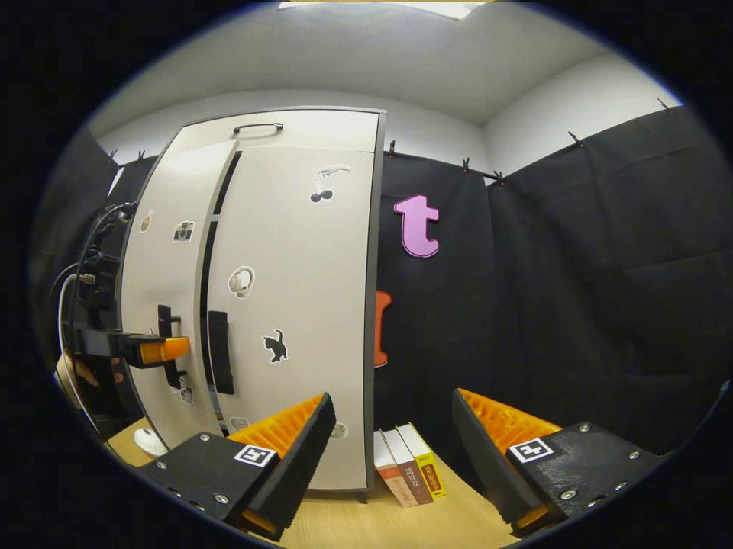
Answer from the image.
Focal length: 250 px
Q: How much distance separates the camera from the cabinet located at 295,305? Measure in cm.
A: 35.2 centimeters
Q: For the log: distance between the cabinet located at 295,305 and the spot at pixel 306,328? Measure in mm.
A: 42 millimeters
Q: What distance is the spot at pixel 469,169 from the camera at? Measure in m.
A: 1.046 meters
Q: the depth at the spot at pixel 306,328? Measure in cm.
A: 35.0 centimeters
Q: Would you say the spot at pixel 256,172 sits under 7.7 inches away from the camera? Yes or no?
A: no
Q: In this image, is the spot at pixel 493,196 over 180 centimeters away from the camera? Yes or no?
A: no
